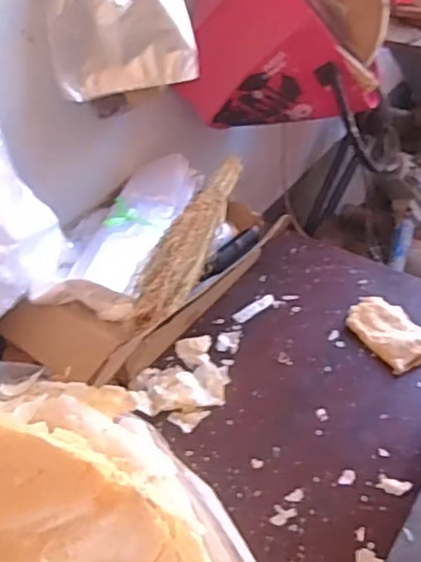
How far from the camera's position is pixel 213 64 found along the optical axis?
3.387ft

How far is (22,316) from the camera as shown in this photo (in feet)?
2.73

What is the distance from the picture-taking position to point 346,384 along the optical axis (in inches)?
32.72

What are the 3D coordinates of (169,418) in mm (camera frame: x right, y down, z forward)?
(-53, 175, 798)

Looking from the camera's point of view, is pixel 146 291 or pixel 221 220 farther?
pixel 221 220

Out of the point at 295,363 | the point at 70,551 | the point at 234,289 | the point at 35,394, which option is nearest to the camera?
the point at 70,551

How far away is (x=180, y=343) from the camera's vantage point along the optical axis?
865mm

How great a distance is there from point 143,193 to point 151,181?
35mm

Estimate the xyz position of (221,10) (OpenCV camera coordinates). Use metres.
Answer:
(0.018, -0.444, 1.009)

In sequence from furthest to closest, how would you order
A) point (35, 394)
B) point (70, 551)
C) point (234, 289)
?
1. point (234, 289)
2. point (35, 394)
3. point (70, 551)

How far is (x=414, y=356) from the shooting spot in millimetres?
841

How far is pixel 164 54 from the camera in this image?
88.9 cm

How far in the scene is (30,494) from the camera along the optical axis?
1.993ft

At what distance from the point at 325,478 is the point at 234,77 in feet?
2.13

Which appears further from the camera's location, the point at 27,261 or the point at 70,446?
the point at 27,261

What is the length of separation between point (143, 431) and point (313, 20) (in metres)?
0.68

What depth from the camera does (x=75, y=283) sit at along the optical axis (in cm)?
82.3

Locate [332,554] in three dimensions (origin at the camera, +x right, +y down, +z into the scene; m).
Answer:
(0.128, 0.287, 0.670)

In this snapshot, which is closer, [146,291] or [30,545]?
[30,545]

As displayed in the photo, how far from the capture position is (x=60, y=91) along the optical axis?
861 mm

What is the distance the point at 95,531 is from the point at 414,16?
1197 millimetres

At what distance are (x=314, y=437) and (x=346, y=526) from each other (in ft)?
0.37

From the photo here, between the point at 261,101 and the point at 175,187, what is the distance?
0.714ft
